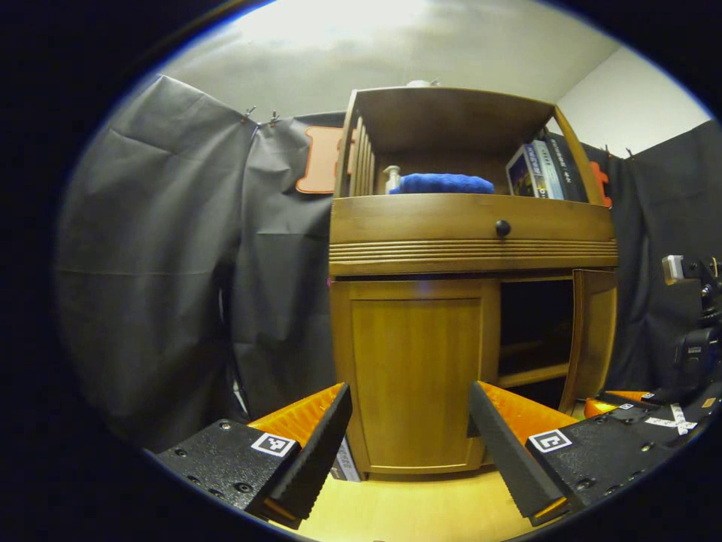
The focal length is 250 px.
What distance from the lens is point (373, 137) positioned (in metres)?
0.68

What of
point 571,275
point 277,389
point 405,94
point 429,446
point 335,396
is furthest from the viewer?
point 277,389

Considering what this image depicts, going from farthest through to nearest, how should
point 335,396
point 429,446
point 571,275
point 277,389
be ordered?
point 277,389 → point 429,446 → point 571,275 → point 335,396

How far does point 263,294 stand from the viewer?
2.286 feet

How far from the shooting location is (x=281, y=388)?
2.202 ft

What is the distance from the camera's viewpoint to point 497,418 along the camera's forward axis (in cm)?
8.2

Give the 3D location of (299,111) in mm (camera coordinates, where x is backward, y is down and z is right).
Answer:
(-885, -842, -341)

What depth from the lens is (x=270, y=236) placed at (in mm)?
733

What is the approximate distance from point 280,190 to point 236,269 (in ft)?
1.16

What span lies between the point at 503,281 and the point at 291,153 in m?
0.89

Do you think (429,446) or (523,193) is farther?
(523,193)

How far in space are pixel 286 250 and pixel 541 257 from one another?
0.69 metres

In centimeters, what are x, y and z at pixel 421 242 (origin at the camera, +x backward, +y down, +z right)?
(-34.6, -4.9, 8.9)

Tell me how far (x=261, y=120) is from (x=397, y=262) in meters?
1.08

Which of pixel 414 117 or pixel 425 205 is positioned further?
pixel 414 117

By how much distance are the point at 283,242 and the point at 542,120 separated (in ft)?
2.94

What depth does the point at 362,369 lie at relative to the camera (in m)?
0.37

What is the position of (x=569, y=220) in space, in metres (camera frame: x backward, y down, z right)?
(-0.291, -0.105, 0.353)

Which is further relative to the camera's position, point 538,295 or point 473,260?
point 538,295

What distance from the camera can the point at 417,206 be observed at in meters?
0.35

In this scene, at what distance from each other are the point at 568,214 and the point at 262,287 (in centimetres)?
79.2

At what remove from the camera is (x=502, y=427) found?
73mm

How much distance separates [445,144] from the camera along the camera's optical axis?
65.7 centimetres
